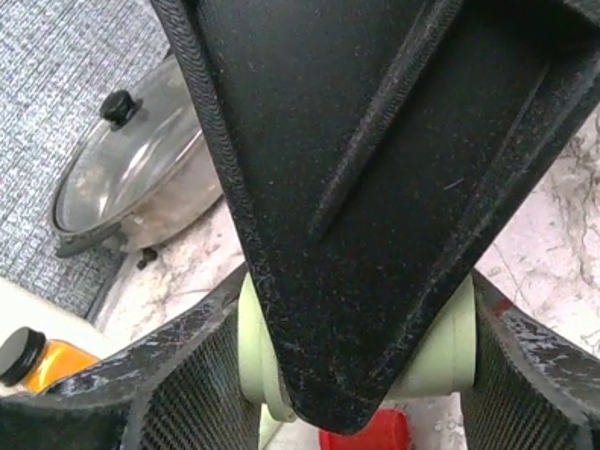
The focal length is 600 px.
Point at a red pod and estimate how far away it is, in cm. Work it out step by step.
Position in the image: (386, 438)
Endpoints: (320, 448), (408, 430)
Size in the image = sqrt((408 - 320)**2 + (448 - 430)**2) = 90 px
True size ~ 4.8 cm
Depth = focal length * true size / size in the image = 600 * 4.8 / 90 = 32.0 cm
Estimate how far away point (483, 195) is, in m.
0.094
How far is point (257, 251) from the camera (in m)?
0.096
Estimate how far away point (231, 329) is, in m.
0.103
